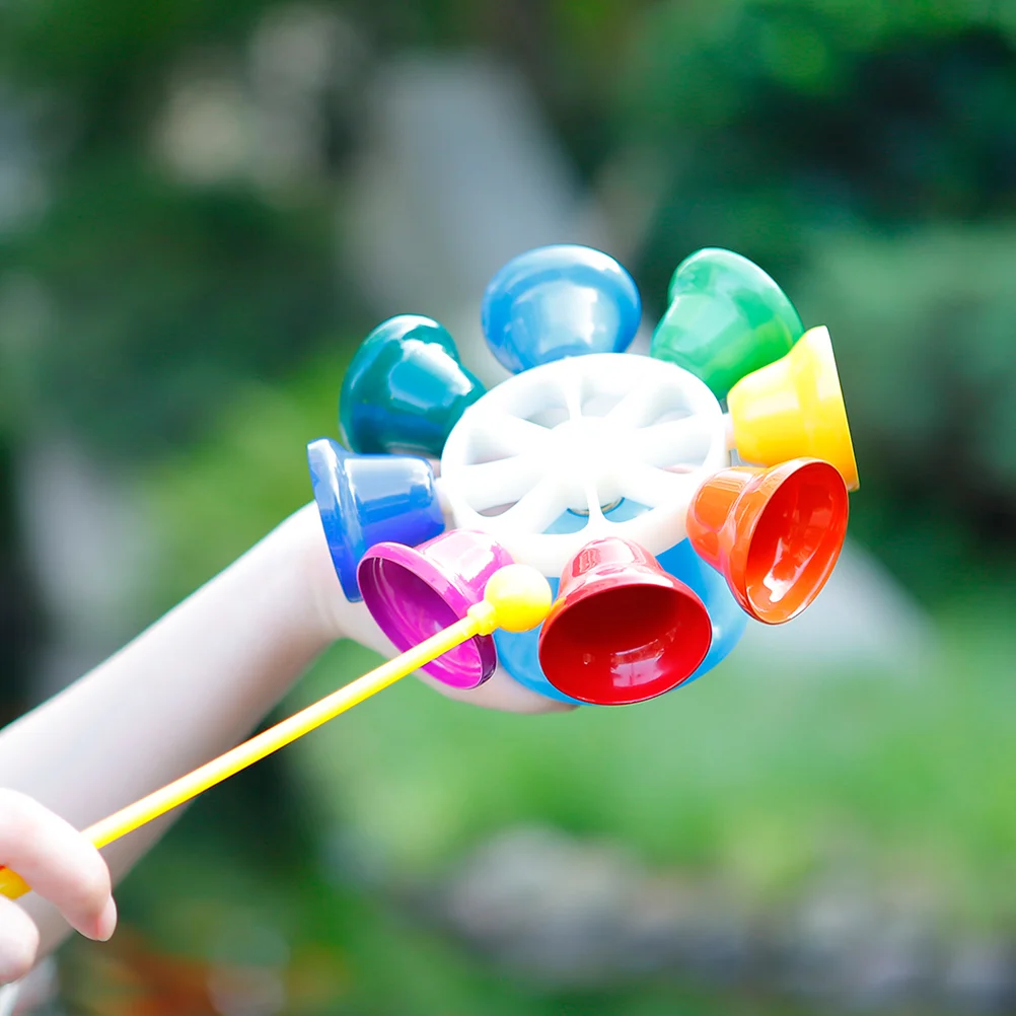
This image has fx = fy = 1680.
Find the true width of the colorful handbell toy near 596,473. Don't use digits.
nineteen centimetres

The magenta bell near 434,596 width? Don't use digits.
five centimetres

What's the blue bell near 370,503's width? Don't use digits.
five centimetres

3 centimetres of clearance, enough for the red bell near 621,628? (yes/no)
no

